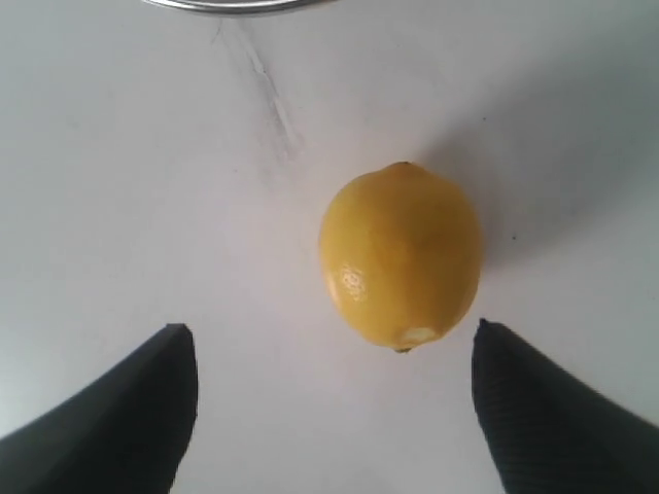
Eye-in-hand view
Query: In which lateral direction, left or right, does the yellow lemon sit relative to the gripper?
Result: right
Query: What is the projected distance from the fingertips to the yellow lemon along the approach direction (cm)? Roughly is fine. Leave out the unit.
Result: 4
